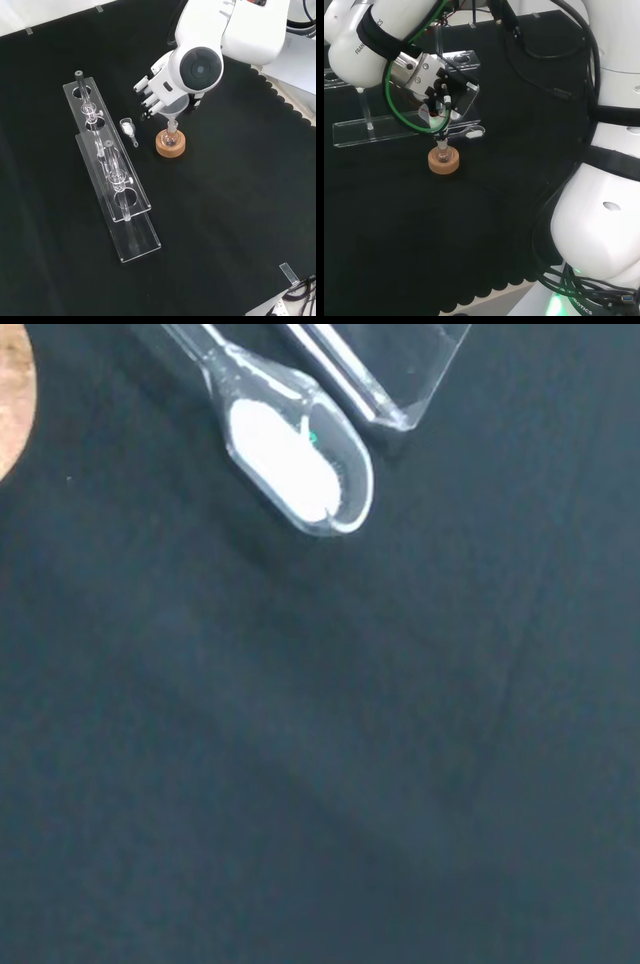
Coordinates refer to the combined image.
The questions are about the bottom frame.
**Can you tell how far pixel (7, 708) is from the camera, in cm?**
24.8

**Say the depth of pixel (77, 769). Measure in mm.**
259

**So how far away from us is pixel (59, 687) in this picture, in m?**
0.259

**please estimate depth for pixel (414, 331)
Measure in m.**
0.375

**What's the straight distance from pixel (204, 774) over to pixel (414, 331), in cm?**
19.5

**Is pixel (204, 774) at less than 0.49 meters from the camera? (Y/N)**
Y.

